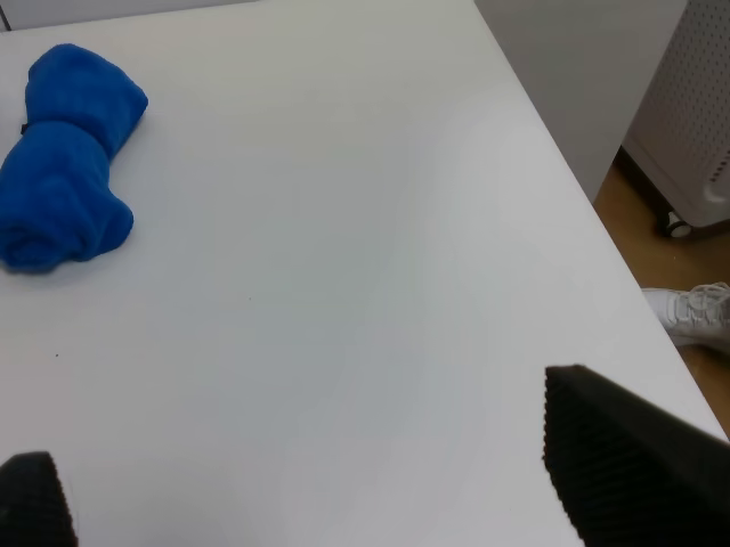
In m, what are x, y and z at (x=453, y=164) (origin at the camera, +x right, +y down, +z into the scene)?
(0.052, -0.065, 0.393)

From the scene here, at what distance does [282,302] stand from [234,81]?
178mm

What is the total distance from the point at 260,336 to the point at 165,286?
58 millimetres

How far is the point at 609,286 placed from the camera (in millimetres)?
339

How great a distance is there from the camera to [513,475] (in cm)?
28.0

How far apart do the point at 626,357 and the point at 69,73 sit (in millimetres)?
315

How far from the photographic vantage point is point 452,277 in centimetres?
34.3

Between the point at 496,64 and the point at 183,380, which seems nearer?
the point at 183,380

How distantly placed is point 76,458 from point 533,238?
0.780ft

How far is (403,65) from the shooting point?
0.446m

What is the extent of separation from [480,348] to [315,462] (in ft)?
0.303

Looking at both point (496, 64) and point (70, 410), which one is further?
point (496, 64)

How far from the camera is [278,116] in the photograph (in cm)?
41.8

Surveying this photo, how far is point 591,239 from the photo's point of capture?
35.7 centimetres

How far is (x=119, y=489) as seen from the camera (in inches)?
10.85

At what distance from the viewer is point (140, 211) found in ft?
1.222

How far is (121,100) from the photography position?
0.374 meters

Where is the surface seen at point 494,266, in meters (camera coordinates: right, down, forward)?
(0.067, -0.006, 0.347)

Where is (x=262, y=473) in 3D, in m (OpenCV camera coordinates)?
(-0.040, 0.079, 0.278)

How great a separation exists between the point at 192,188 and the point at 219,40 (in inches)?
5.36

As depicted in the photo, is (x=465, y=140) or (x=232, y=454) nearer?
(x=232, y=454)
